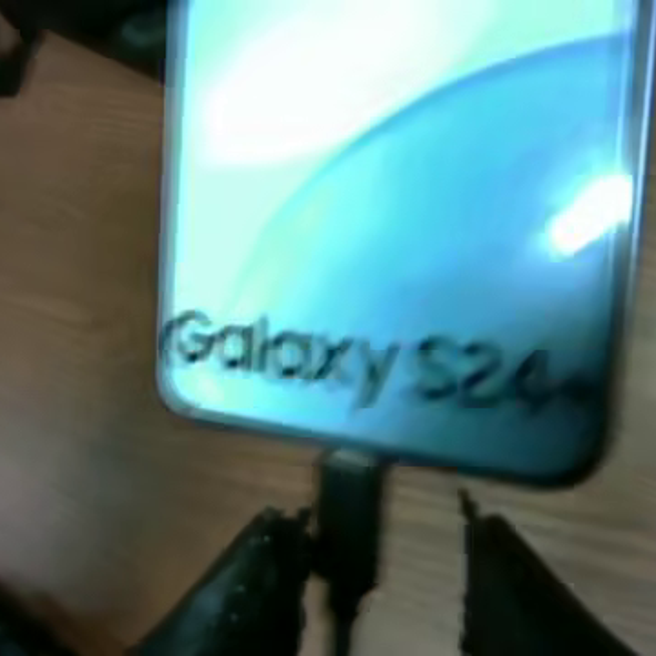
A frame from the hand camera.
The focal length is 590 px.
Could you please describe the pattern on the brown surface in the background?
Wood grain
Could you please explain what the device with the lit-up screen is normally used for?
It is a smartphone, normally used for calls, messages and apps.
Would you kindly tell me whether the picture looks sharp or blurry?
It looks blurry
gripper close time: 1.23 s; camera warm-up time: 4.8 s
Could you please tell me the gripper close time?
1.23 s
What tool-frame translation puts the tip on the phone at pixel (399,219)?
0 inches right, 2 inches up and 0 inches forward to get there.
